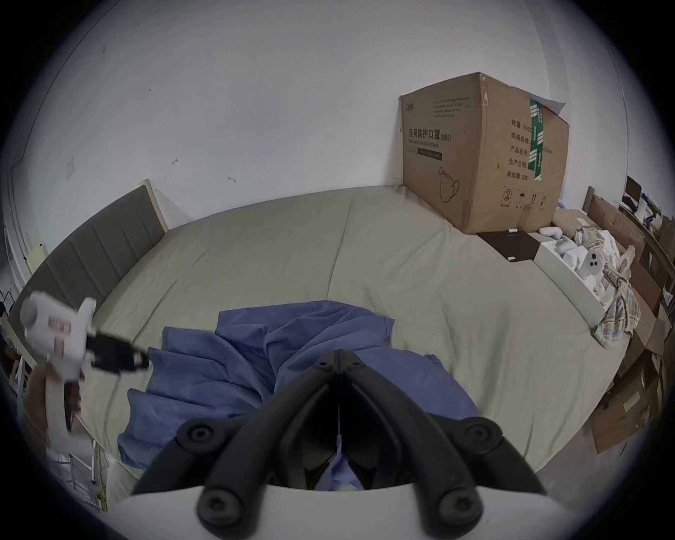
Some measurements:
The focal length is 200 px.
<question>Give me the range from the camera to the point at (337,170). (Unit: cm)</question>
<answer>About 95.7 cm.</answer>
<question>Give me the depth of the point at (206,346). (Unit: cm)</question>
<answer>About 28.7 cm.</answer>
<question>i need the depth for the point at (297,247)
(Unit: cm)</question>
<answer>About 54.9 cm.</answer>
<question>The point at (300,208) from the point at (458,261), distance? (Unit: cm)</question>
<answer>About 64.3 cm.</answer>
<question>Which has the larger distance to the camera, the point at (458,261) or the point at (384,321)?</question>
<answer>The point at (458,261).</answer>
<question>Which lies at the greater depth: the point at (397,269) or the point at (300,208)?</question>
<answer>The point at (300,208).</answer>
